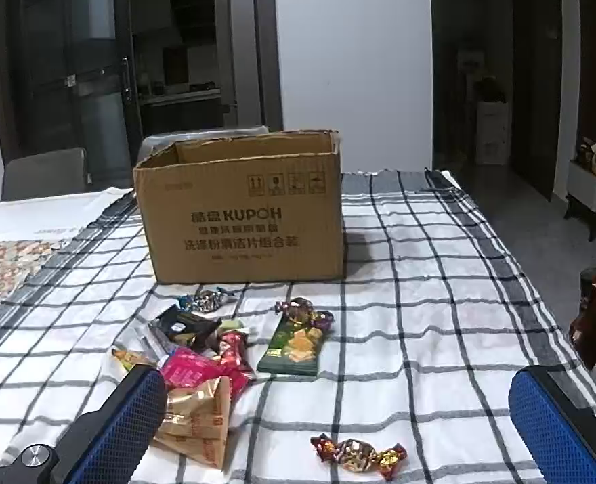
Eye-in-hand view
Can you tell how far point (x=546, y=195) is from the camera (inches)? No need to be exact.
Approximately 105 in.
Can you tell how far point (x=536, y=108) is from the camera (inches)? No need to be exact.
Approximately 107 in.
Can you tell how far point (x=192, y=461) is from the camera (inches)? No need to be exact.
Approximately 10 in.
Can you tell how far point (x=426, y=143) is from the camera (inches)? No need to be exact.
Approximately 62 in.
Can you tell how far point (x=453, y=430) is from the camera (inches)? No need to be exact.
Approximately 10 in.
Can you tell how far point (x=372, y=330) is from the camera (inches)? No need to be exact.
Approximately 15 in.
